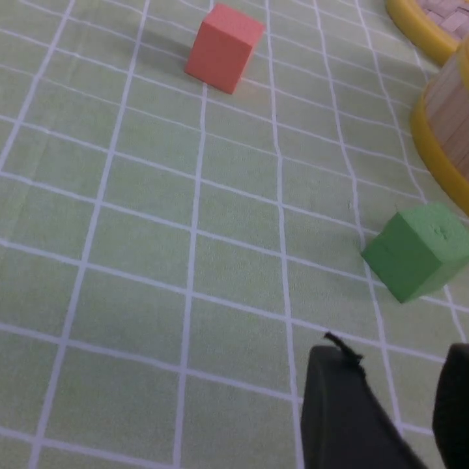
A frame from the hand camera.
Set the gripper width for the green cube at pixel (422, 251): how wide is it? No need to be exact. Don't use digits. Fifty millimetres.
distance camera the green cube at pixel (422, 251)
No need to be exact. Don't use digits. Two hundred eighty-four millimetres.
